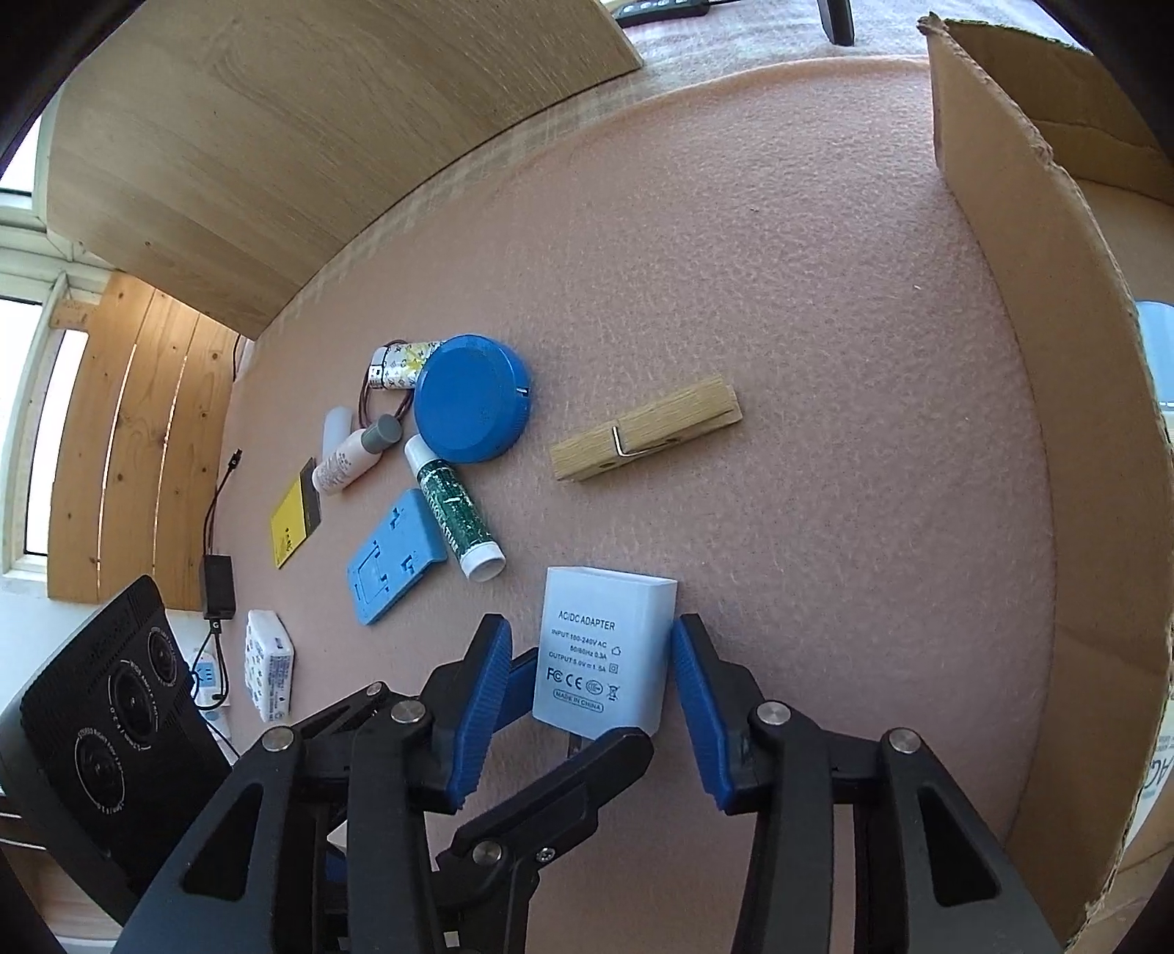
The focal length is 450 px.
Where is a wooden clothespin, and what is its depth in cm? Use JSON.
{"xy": [682, 415], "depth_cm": 12.0}
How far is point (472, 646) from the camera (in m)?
0.101
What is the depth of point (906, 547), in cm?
9.5
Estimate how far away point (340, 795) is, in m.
0.061
